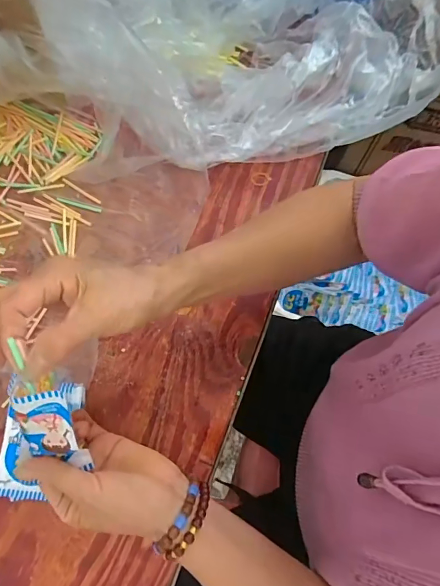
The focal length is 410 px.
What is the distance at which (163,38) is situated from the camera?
503 mm

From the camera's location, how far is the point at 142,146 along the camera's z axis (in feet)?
1.613

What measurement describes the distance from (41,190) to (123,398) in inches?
11.45

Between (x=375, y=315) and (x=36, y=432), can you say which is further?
(x=375, y=315)

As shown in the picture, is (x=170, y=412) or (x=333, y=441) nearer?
(x=333, y=441)

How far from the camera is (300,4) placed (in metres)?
0.579

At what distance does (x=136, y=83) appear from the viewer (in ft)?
1.562

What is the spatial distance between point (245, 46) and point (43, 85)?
30.3cm

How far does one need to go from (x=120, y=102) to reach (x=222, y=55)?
18.5 cm

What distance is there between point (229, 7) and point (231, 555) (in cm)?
62.4

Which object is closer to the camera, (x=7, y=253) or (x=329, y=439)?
(x=329, y=439)

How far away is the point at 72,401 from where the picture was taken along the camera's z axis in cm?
37.7

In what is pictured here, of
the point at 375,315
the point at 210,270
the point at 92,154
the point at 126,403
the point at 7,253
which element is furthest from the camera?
the point at 375,315

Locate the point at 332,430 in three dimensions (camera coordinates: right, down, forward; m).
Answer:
(0.090, 0.117, 0.360)

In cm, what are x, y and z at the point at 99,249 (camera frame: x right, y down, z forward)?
(-15.0, -5.3, 48.1)

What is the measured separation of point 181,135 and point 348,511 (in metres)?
0.402

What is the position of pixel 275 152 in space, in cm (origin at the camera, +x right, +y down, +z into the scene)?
(6.4, -18.1, 55.5)

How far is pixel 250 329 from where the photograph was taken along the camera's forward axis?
462mm

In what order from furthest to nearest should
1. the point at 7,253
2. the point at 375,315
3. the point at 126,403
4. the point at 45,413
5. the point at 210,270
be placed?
the point at 375,315
the point at 7,253
the point at 126,403
the point at 210,270
the point at 45,413

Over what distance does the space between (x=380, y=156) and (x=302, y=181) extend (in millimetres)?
502

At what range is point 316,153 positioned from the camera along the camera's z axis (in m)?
0.539

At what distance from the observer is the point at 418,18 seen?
553mm

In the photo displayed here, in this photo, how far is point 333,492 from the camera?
0.334 meters
